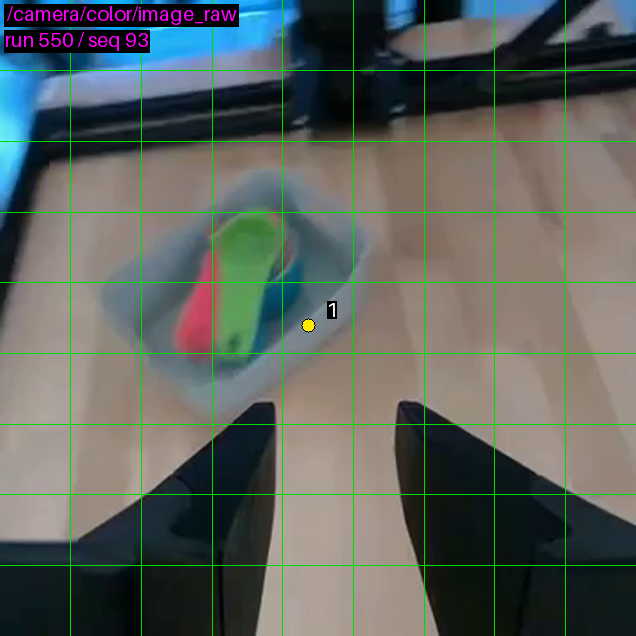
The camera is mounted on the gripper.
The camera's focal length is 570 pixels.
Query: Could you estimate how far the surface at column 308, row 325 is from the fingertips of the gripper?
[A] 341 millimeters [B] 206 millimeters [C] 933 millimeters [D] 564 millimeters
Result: [A] 341 millimeters
